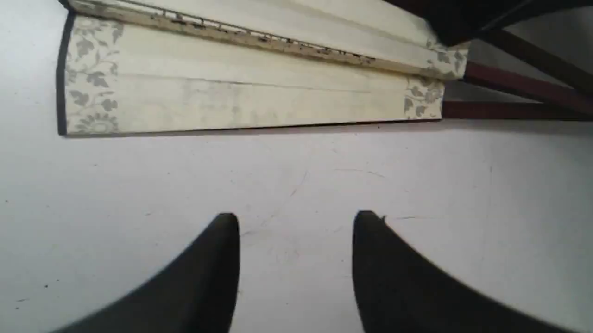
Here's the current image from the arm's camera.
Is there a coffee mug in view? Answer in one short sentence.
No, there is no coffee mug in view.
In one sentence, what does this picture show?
A cream folding fan with grey leafy patterns and dark reddish-brown ribs lies on a pale, scuffed surface, with two dark gripper fingers below it.
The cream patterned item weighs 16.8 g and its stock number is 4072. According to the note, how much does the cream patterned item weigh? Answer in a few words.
16.8 g
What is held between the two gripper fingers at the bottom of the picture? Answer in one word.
Nothing
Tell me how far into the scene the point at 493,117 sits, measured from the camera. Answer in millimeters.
256 mm
